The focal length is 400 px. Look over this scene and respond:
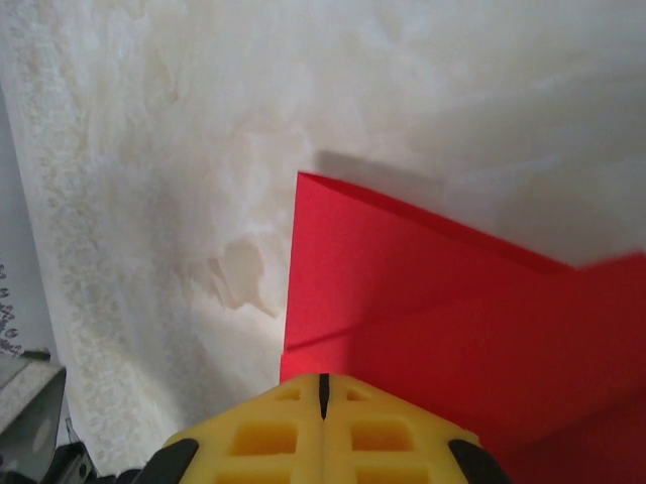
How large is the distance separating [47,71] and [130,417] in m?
0.276

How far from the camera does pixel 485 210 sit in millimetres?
75

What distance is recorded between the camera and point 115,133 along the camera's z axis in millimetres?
216

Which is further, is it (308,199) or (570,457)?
(308,199)

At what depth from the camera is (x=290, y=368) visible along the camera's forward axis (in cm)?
10.3

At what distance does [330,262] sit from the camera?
0.084 meters

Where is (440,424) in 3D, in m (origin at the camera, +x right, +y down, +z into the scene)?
(0.020, 0.030, 0.068)

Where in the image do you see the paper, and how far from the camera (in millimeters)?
(424,303), 70 millimeters

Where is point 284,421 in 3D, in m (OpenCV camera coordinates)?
(-0.007, 0.031, 0.070)

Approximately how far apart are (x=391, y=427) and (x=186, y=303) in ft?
0.452

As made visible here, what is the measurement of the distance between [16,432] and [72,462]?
0.076 metres

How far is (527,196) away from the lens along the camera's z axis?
0.069 meters

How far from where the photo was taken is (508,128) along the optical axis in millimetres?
69

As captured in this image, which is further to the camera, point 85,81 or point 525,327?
point 85,81

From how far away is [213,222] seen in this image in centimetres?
15.3

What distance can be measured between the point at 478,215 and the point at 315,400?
48 mm

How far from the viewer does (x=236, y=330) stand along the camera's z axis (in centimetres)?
15.4

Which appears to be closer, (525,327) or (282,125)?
(525,327)
